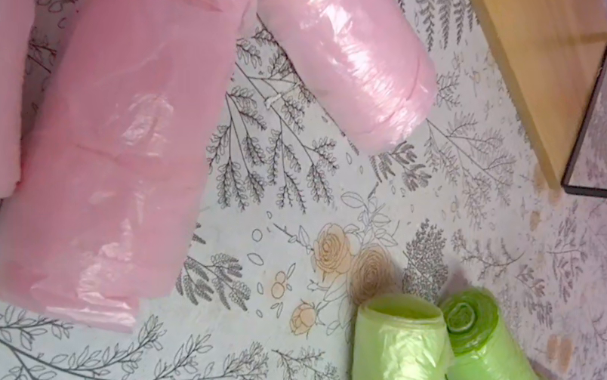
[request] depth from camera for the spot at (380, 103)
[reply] about 24.4 centimeters
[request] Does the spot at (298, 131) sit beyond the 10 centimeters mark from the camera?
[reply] yep
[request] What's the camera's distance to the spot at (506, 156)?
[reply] about 41.3 centimeters
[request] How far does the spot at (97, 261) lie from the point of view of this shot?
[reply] about 15.7 centimeters
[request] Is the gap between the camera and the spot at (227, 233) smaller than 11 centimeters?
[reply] nope
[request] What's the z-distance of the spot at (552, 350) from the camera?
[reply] about 51.1 centimeters
